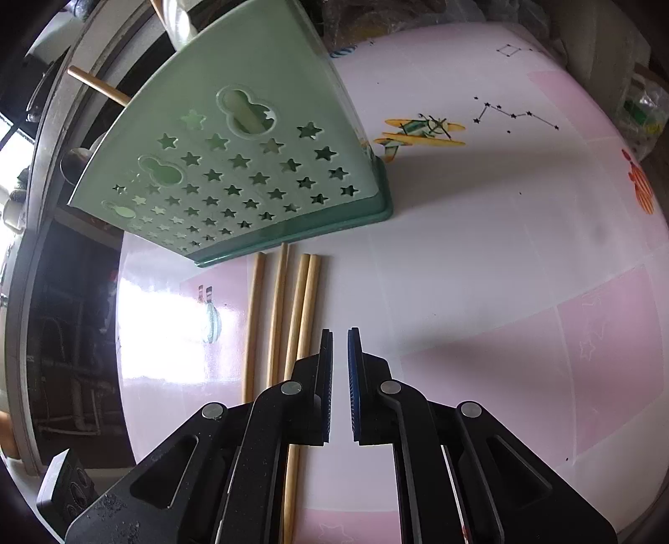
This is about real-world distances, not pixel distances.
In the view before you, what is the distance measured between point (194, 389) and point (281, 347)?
92 mm

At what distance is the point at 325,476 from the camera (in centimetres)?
11.3

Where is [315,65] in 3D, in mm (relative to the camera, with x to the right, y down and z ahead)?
(-7, -69, 63)

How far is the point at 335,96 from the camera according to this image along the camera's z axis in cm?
7.7

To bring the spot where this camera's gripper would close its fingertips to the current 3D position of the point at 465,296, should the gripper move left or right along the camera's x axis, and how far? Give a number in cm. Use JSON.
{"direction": "right", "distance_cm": 6.5}

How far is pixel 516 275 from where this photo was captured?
11.3cm

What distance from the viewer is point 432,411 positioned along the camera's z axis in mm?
68

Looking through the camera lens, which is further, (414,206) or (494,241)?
(414,206)

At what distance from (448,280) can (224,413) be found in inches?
4.66

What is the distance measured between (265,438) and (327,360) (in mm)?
45

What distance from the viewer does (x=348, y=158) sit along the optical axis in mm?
109

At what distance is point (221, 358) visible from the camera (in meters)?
0.163

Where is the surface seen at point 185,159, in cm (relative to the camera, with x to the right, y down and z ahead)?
(-7.1, -5.4, 9.4)

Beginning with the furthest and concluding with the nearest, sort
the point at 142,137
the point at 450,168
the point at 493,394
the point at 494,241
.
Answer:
the point at 450,168 > the point at 494,241 > the point at 493,394 > the point at 142,137

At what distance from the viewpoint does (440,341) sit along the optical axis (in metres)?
0.119

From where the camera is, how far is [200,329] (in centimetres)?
17.8

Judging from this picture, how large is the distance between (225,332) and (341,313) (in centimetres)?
8.9

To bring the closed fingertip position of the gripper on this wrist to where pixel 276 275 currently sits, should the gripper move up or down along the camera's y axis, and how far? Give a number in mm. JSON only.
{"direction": "up", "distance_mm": 37}

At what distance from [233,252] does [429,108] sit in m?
0.194

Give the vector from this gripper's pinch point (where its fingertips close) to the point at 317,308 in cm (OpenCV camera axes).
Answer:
(-1.3, -1.7, 2.0)

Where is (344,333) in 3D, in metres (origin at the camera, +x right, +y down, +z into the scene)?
(0.004, 0.032, 0.138)

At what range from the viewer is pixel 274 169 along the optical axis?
0.365 feet

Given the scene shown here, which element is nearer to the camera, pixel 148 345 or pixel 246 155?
pixel 246 155

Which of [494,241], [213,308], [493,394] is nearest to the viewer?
[493,394]

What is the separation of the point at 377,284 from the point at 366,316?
1.9cm

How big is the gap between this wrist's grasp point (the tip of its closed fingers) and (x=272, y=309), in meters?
0.053

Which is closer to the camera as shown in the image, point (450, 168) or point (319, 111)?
point (319, 111)
